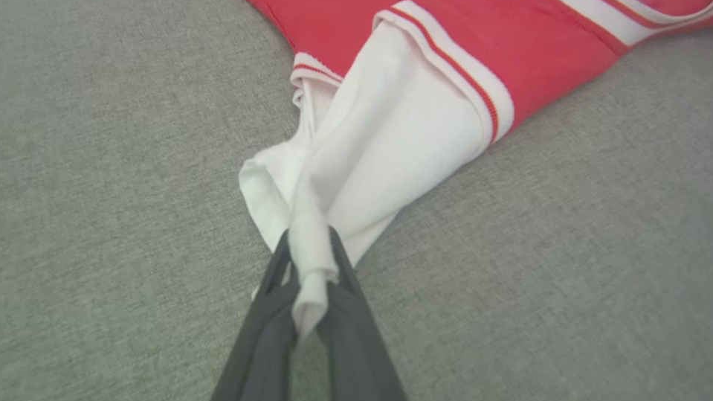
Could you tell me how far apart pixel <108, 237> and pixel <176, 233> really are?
~25 mm.
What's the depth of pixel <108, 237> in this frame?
~123 mm.
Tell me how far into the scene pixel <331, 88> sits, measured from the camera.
~163 mm.
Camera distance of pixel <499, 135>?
~160 mm.
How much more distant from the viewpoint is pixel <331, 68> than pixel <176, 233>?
~45 mm.
